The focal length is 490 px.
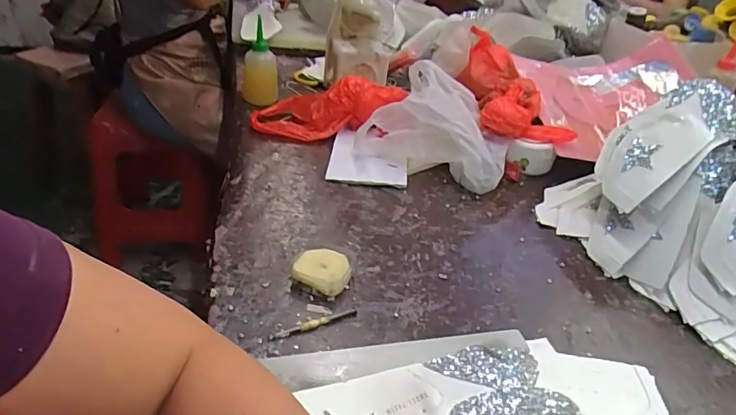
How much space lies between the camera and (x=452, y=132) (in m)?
0.746

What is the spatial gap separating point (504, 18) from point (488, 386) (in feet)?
2.916

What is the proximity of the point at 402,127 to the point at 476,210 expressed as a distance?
179 mm

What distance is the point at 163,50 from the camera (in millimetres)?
1272

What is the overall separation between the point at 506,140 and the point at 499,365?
0.503m

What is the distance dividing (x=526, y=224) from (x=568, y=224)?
2.27 inches

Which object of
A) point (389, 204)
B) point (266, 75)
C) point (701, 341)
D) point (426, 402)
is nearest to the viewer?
point (426, 402)

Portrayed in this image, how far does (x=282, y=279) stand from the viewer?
0.562 metres

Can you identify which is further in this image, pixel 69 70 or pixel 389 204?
pixel 69 70

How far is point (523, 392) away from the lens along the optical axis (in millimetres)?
375

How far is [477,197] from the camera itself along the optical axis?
0.770 m

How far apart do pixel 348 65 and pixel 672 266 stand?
674 mm

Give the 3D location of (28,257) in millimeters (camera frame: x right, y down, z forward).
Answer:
(-163, 24, 234)

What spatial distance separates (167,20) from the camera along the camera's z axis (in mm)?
1205

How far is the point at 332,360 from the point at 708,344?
16.97 inches

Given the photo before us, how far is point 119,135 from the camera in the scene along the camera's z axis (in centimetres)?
135.1

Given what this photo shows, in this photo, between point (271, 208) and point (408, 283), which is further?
point (271, 208)

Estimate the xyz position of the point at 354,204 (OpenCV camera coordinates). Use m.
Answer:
(-0.020, -0.005, 0.713)

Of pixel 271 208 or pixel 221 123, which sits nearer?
pixel 271 208

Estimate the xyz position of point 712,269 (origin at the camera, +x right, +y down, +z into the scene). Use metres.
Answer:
(0.400, 0.072, 0.566)

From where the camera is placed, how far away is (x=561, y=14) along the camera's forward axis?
1.044m

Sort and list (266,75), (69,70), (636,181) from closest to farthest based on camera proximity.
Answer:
(636,181) < (266,75) < (69,70)

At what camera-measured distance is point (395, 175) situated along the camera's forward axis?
0.772 m
